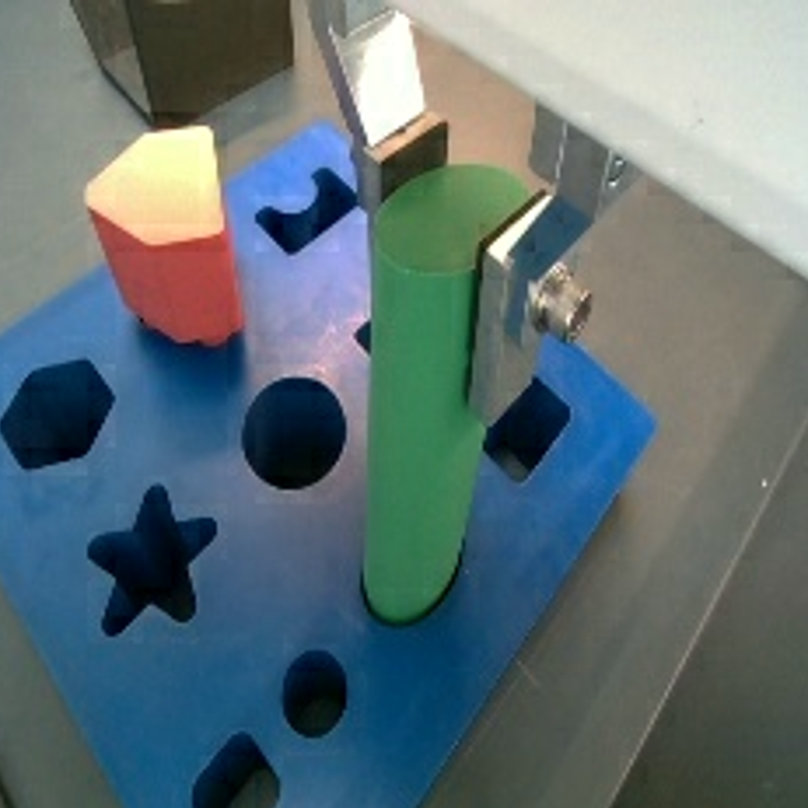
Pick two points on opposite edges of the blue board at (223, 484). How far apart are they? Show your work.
Physical size ≈ 22.8 cm
Edges: (34, 316), (477, 708)
Size in pixels = √((477 − 34)² + (708 − 316)²) = 592 px
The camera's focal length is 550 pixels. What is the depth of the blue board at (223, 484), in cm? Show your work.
Depth = focal length × physical size / size in pixels = 550 × 22.8 / 592 = 21.2 cm
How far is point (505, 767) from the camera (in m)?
0.228
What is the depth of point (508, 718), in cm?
23.6
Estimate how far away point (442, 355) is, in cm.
12.3
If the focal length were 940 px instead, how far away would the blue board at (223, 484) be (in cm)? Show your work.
Depth = focal length × physical size / size in pixels = 940 × 22.8 / 592 = 36.2 cm
